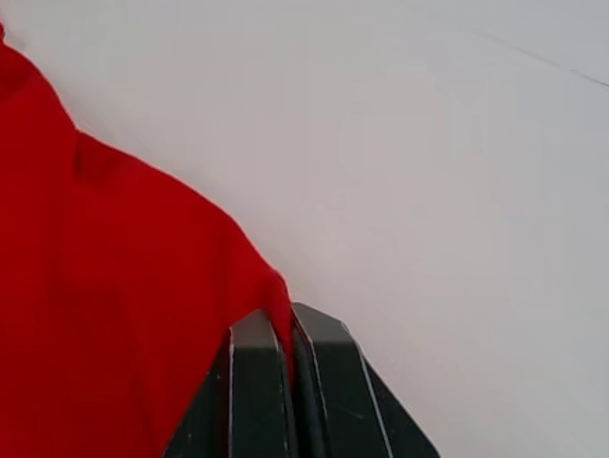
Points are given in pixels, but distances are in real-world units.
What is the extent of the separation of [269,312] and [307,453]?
1.20 inches

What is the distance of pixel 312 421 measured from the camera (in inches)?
2.53

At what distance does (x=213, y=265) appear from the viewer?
0.390 feet

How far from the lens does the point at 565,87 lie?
20.2cm

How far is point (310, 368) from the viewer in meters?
0.070

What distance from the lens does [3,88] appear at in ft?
0.575

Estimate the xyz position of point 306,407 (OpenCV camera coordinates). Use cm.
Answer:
(0.0, 2.2, 6.7)

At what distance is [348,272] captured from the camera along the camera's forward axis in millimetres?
142

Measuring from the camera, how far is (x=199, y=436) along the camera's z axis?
0.062m

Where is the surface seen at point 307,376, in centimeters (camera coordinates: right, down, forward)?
(0.0, 1.9, 7.0)

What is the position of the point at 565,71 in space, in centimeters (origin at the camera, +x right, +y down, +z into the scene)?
(9.2, -5.6, 20.7)

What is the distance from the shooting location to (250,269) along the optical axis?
0.374 ft

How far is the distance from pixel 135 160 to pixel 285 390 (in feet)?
0.339

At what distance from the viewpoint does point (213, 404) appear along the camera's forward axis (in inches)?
2.59
